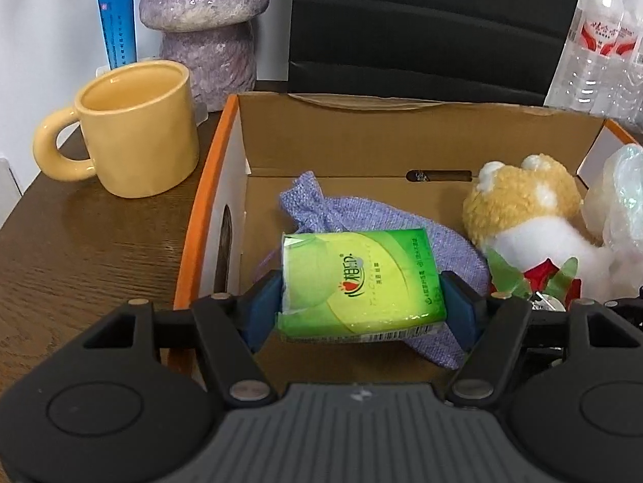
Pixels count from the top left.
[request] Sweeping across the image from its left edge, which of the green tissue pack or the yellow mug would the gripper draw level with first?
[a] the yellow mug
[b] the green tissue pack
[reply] [a]
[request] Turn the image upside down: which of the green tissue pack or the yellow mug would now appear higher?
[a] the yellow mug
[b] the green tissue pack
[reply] [b]
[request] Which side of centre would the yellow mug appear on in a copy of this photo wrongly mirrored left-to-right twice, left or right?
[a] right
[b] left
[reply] [b]
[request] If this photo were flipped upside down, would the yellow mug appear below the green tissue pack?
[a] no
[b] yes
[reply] [b]
